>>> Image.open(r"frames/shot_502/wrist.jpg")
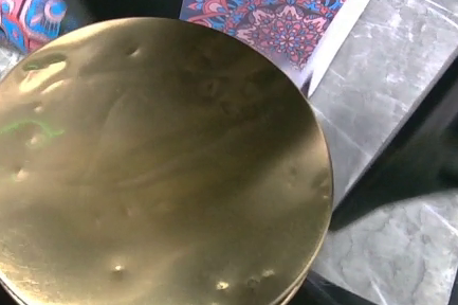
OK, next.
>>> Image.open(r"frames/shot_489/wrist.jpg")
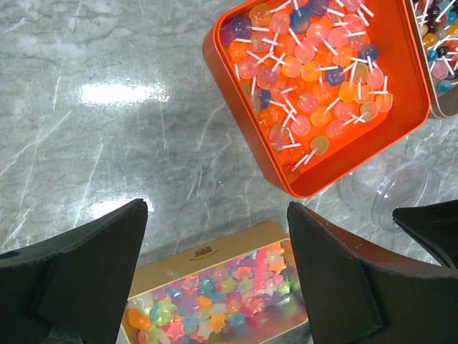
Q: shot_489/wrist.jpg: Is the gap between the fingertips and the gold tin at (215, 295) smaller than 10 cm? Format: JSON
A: {"value": false}
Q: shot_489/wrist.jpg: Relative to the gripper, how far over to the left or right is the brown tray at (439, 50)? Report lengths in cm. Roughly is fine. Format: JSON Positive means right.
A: {"right_cm": 26}
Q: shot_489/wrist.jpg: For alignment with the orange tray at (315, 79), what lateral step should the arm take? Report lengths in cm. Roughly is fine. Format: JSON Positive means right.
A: {"right_cm": 10}
